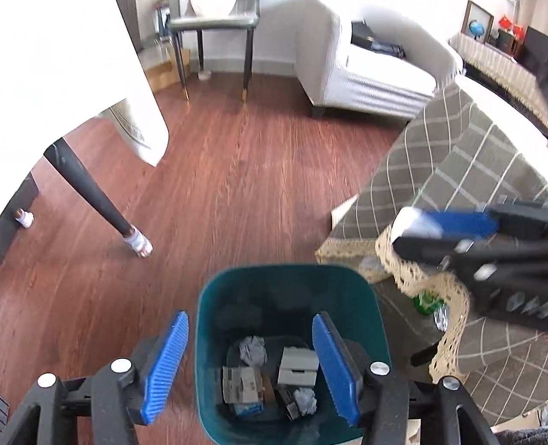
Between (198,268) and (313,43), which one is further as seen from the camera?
(313,43)

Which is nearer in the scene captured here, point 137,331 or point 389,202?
point 389,202

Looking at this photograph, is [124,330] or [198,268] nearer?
[124,330]

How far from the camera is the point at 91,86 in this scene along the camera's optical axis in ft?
0.744

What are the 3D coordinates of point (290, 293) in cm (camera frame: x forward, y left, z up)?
(38.7, -2.6, -10.5)

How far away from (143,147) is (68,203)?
0.585 metres

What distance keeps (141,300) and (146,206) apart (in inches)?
12.00

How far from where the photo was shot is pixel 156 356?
7.3cm

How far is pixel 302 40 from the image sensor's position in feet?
3.322

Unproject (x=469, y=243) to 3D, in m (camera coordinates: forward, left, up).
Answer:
(0.103, -0.097, -0.007)

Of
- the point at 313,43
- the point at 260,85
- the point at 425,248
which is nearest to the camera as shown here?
the point at 425,248

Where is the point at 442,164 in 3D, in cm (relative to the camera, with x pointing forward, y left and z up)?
(23.9, -18.3, 6.6)

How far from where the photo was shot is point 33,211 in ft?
2.206

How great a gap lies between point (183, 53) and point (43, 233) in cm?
126.8

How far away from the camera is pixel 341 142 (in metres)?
1.047

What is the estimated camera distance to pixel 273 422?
0.400 metres

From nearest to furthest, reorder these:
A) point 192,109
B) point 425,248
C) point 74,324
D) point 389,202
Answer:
point 425,248, point 389,202, point 74,324, point 192,109

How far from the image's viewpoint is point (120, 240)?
25.35 inches

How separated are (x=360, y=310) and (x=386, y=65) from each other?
101.0 cm

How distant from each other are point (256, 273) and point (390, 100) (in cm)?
106.4

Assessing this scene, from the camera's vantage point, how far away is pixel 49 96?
7.14 inches

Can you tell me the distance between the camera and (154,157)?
0.409m

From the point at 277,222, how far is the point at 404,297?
39.9 centimetres
